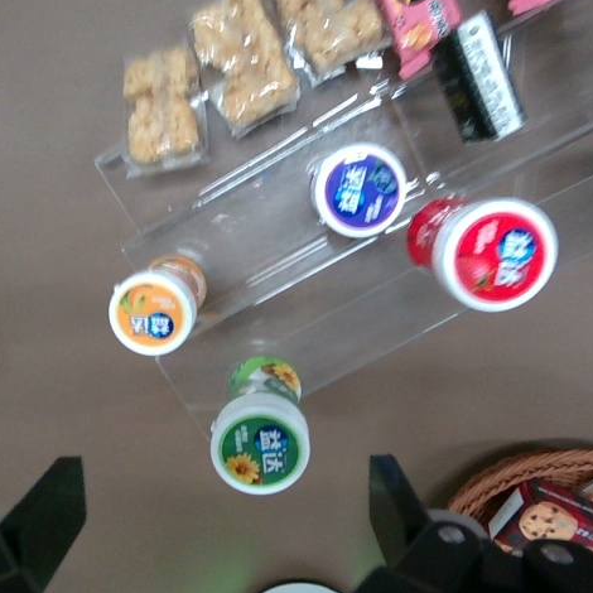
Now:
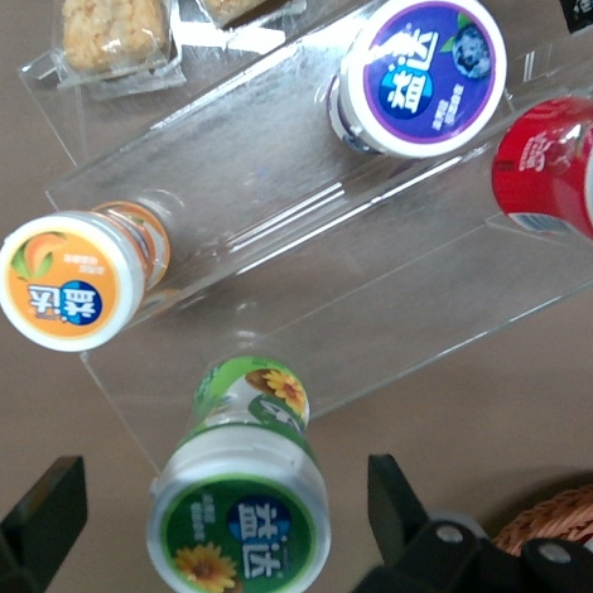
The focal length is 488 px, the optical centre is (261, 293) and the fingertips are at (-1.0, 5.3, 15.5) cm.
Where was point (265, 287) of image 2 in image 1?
[272, 312]
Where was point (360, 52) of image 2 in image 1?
[323, 176]
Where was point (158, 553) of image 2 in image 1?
[217, 461]
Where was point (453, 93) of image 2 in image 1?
[376, 202]
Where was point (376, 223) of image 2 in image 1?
[340, 271]
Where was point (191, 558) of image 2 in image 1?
[235, 462]
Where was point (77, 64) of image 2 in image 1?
[139, 161]
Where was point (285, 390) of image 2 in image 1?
[285, 376]
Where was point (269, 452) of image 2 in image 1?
[275, 404]
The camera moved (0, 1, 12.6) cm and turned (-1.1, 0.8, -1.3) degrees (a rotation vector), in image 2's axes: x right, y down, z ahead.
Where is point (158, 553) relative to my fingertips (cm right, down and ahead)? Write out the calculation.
Match in image 1: (217, 461)
Lens distortion: small
Corrected for the turn = (217, 461) rotated by (1.1, -0.8, 1.3) degrees = (207, 450)
Disparity in y = 450 - 553 = -103 px
Pixels from centre = 450 - 293 = 157 px
Depth = (focal length * move down - pixels from centre * move ahead) / disparity = (488 * 1 - 157 * 12.6) / (-103) = (488 - 1978.2) / (-103) = -1490.2 / (-103) = 14.5 cm
Right of the camera = (x - centre x) * depth / focal length = (158 - 261) * 14.5 / 488 = -3.1 cm
Down from the camera = (y - centre y) * depth / focal length = (553 - 293) * 14.5 / 488 = 7.7 cm
From the fingertips = (right, down, depth) - fingertips = (-3.1, 7.7, 14.5) - (-1.0, 5.3, 15.5) = (-2.1, 2.4, -1.0) cm
Would the fingertips close on that exact spot? no
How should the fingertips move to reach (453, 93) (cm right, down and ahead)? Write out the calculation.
Match in image 1: (376, 202)
Lens distortion: small
Corrected for the turn = (376, 202) rotated by (1.1, -0.8, 1.3) degrees = (371, 195)
Disparity in y = 195 - 93 = 102 px
Pixels from centre = 195 - 293 = -98 px
Depth = (focal length * move down - pixels from centre * move ahead) / disparity = (488 * 1 - (-98) * 12.6) / 102 = (488 - (-1234.8)) / 102 = 1722.8 / 102 = 16.9 cm
Right of the camera = (x - centre x) * depth / focal length = (453 - 261) * 16.9 / 488 = 6.6 cm
Down from the camera = (y - centre y) * depth / focal length = (93 - 293) * 16.9 / 488 = -6.9 cm
From the fingertips = (right, down, depth) - fingertips = (6.6, -6.9, 16.9) - (-1.0, 5.3, 15.5) = (7.6, -12.2, 1.4) cm
Would the fingertips close on that exact spot? no
